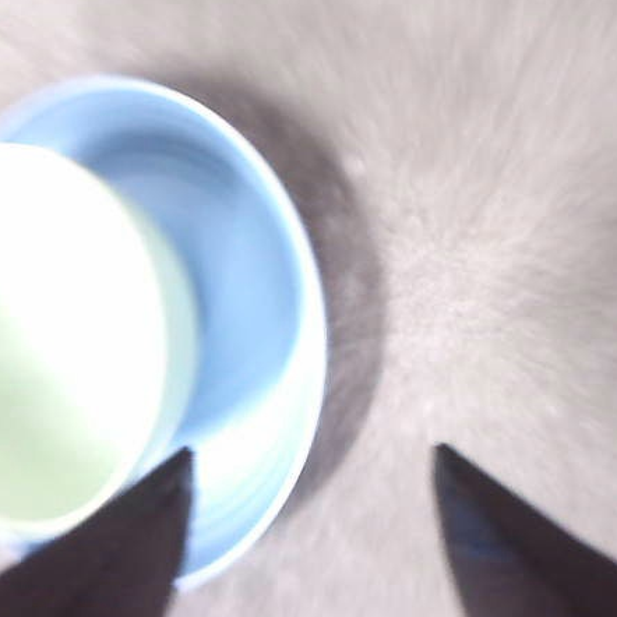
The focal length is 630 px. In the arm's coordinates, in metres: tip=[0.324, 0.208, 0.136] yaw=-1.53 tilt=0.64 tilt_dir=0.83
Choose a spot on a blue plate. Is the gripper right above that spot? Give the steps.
Blue plate: pixel (140, 134)
Spot straight below the gripper: (450, 420)
Offset right in the image ≈ -0.111 m
Offset up in the image ≈ 0.104 m
Image right, in the arm's axes = (cos(yaw), sin(yaw)) = (cos(-1.53), sin(-1.53)) = (0.041, -0.999)
Image up, in the arm's axes = (-sin(yaw), cos(yaw)) = (0.999, 0.041)
Move = offset right × image right + offset up × image up = -0.111 × (0.041, -0.999) + 0.104 × (0.999, 0.041) = (0.099, 0.115) m
Goal = tip + move = (0.324, 0.208) + (0.099, 0.115) = (0.423, 0.323) m
Length of the move = √(0.099² + 0.115²) = 0.152 m
Lined up (within 0.02 m)? 0.152 ≥ 0.02, so no
